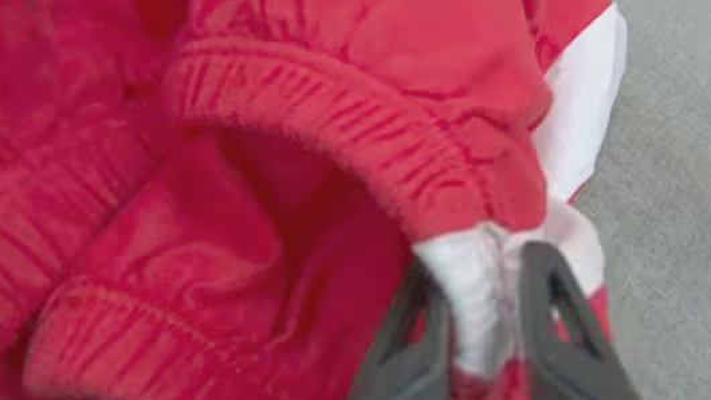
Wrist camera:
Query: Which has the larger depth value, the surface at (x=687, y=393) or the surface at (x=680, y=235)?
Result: the surface at (x=680, y=235)
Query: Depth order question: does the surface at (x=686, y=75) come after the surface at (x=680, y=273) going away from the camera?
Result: yes
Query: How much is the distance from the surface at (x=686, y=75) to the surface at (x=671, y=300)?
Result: 14 cm
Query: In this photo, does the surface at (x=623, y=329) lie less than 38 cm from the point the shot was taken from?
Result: yes
